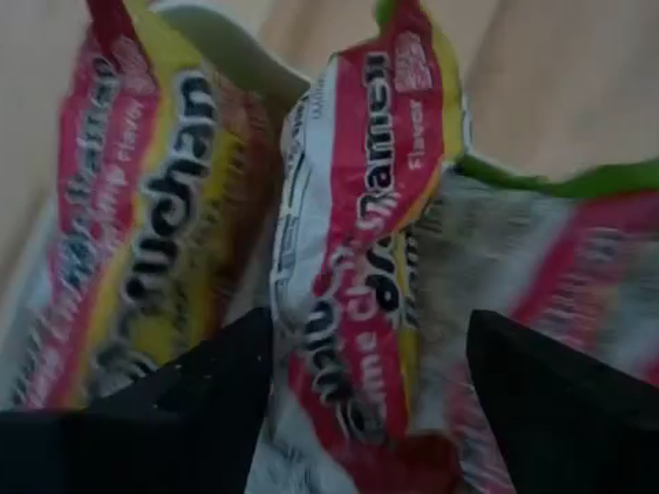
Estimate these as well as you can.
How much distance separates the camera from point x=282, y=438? roughly 10.0 centimeters
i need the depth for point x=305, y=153 roughly 9.8 centimeters
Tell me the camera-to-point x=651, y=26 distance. roughly 19.5 centimeters
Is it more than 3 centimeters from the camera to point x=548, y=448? yes
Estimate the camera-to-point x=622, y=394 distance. roughly 6.3 centimeters
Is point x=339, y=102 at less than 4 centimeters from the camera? no
